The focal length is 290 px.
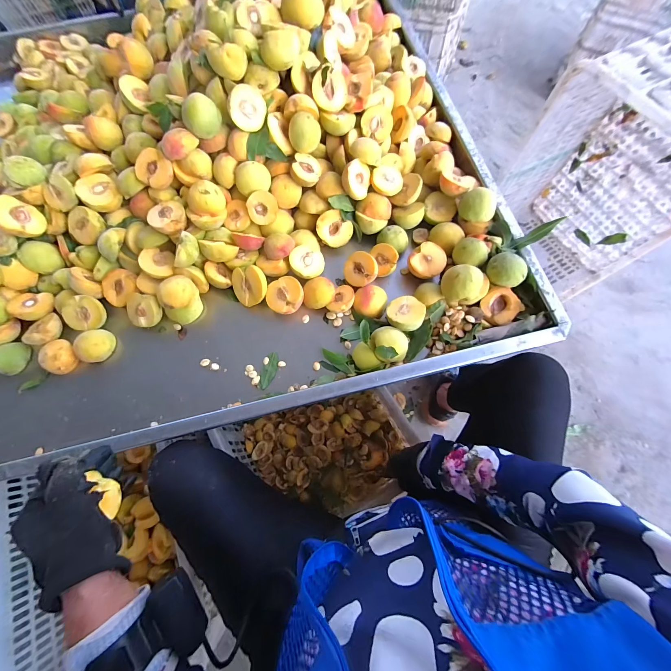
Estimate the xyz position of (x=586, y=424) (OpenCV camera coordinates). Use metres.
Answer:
(0.717, 0.252, 0.827)

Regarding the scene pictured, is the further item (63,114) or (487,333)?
(63,114)

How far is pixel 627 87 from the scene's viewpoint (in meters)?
0.497

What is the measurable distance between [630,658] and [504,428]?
383mm

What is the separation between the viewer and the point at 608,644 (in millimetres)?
174

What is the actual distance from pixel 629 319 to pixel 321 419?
1050mm

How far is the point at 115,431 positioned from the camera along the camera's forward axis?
0.473 metres

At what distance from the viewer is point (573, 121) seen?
0.686 metres

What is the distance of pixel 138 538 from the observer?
0.665 metres

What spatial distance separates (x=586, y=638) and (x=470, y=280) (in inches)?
15.38

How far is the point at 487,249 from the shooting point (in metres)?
0.489

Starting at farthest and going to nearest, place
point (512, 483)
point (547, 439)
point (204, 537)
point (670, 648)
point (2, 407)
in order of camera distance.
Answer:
point (2, 407)
point (547, 439)
point (204, 537)
point (512, 483)
point (670, 648)

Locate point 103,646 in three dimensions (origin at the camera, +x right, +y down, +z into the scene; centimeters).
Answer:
(-20.2, 27.1, 25.3)

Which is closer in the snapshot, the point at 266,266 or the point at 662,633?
the point at 662,633

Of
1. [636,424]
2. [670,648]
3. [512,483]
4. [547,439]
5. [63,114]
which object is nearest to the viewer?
[670,648]

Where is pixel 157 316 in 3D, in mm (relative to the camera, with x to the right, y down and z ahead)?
(-311, -33, 506)

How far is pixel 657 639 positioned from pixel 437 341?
13.99 inches

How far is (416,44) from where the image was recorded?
0.675m

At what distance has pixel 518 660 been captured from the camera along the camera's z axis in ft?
0.559

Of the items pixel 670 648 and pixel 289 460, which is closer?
pixel 670 648

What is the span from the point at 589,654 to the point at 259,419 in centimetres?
67.9

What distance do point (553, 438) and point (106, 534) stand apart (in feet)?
1.882

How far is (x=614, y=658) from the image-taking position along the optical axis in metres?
0.166
